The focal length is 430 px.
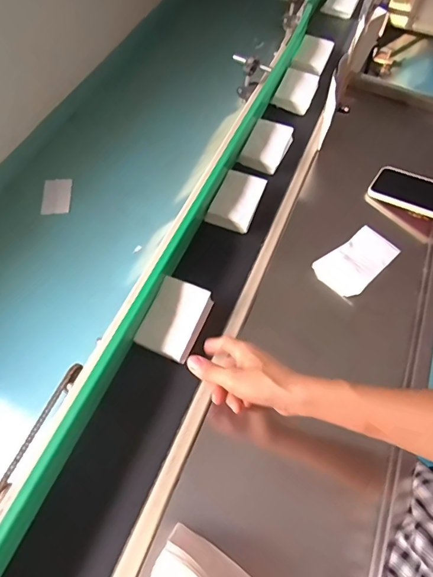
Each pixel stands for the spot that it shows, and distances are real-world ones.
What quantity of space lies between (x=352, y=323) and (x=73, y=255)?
1.82 m

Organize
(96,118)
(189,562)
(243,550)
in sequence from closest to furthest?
(189,562)
(243,550)
(96,118)

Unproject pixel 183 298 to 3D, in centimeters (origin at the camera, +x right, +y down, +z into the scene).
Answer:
(-4.5, 1.4, 58.8)

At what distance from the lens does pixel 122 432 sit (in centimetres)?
65.2

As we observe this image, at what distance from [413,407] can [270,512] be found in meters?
0.78

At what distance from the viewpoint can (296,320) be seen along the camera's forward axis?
653 mm

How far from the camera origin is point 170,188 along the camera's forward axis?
2.15m

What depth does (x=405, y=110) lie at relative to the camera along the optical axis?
0.89 meters

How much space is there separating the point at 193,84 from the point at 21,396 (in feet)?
6.07

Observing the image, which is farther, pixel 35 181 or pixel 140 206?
pixel 35 181

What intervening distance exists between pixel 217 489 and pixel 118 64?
2173 millimetres

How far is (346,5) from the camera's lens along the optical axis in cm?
108.0

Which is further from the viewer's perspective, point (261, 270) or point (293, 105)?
point (293, 105)

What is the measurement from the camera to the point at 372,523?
54.2 cm

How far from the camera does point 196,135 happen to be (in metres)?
2.14

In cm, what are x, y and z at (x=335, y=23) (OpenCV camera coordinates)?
(31.2, -69.8, 112.5)

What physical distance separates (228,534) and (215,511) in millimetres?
63

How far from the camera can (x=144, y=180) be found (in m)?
2.17

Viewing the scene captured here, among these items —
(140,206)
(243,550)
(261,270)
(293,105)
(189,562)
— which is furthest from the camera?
(140,206)

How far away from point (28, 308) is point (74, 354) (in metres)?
0.35

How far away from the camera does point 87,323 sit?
2.30 meters

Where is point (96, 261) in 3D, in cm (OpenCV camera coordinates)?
(-61.8, -13.9, 220.5)

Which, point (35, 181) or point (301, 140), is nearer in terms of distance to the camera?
point (301, 140)
